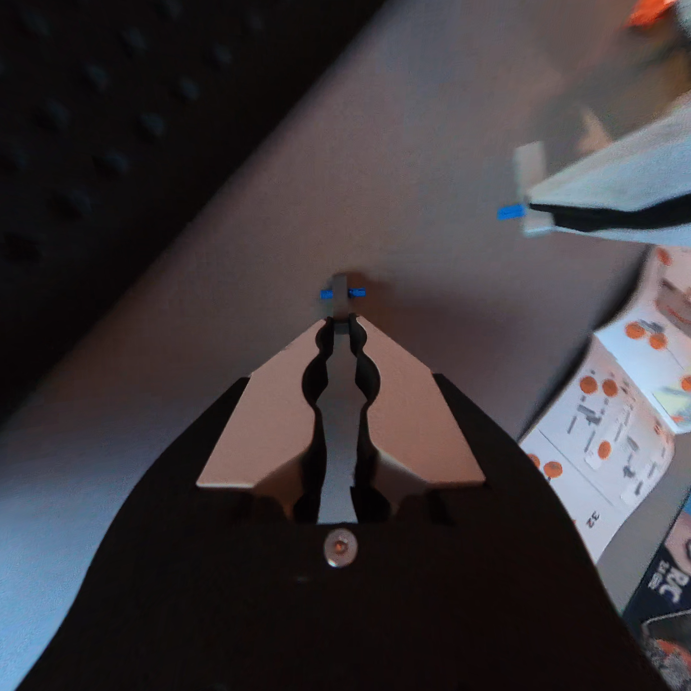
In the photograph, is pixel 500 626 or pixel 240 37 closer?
pixel 500 626

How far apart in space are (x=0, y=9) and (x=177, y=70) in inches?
2.22

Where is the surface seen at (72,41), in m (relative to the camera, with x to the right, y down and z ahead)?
(-0.102, -0.114, 0.109)

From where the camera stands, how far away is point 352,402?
0.167 metres

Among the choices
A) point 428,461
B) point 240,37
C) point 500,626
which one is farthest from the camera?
point 240,37

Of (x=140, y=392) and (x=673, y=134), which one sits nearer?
(x=673, y=134)

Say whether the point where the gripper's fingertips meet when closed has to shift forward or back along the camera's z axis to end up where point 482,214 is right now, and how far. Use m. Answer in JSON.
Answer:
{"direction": "forward", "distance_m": 0.031}

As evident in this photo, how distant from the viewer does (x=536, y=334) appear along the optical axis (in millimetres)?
199

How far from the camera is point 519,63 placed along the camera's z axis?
187 millimetres

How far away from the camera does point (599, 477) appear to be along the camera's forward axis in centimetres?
21.5

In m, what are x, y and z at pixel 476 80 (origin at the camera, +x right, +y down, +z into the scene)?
(0.081, -0.164, 0.179)

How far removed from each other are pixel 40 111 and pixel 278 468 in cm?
15.5

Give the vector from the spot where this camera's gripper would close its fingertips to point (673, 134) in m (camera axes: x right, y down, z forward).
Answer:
(0.085, -0.041, -0.079)

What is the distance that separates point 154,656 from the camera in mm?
39

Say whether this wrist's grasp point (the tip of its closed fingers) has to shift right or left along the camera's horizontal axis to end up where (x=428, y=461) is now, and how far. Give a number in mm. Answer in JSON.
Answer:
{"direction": "right", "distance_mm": 21}

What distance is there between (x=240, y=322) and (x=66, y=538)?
0.126 metres

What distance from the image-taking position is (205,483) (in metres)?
0.064

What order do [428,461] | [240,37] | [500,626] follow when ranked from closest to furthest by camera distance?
[500,626]
[428,461]
[240,37]

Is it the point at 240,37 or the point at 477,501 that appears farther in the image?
the point at 240,37

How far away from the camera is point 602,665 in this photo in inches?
1.52

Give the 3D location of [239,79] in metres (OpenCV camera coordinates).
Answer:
(-0.046, -0.115, 0.125)

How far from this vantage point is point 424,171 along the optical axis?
0.172 metres

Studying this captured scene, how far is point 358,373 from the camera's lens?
0.107 meters

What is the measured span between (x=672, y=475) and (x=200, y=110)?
0.412 m

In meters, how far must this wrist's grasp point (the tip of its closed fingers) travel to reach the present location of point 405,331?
0.043

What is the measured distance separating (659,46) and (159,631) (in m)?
0.414

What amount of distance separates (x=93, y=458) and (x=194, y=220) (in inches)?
4.77
